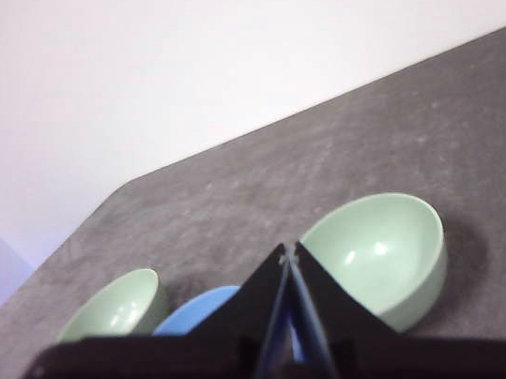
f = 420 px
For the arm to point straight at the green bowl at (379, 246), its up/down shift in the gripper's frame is 134 millimetres down.
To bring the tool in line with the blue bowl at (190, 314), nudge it left.
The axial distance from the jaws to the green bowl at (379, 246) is 227 millimetres.
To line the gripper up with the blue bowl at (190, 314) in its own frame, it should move 93 millimetres left and 197 millimetres down.
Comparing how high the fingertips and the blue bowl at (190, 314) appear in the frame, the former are higher.
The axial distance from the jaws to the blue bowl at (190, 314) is 209 millimetres.
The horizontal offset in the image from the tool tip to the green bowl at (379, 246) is 84 millimetres right.
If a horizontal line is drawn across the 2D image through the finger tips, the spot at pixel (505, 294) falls below it.
